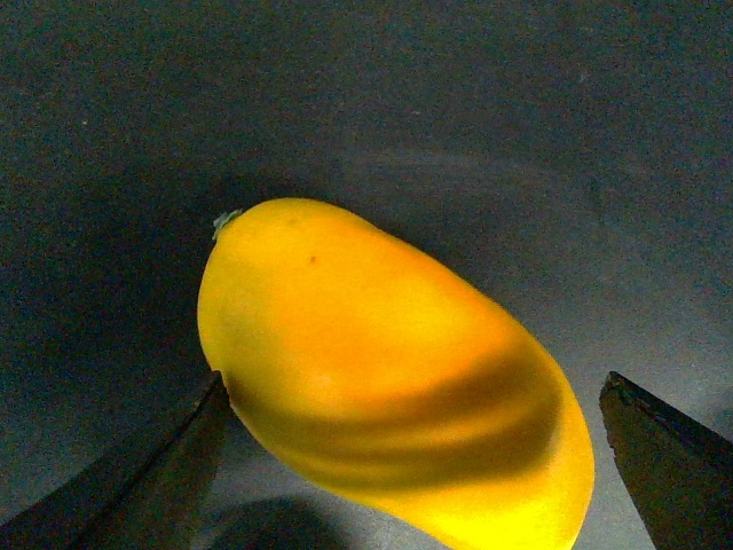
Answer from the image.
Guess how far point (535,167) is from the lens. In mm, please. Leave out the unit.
158
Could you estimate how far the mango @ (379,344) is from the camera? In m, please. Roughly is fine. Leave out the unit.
0.09
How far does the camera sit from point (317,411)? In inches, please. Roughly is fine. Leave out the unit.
3
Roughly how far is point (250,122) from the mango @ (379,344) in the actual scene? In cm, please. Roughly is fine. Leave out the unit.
9
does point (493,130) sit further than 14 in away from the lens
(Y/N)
N
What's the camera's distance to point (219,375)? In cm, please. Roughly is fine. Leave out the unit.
9
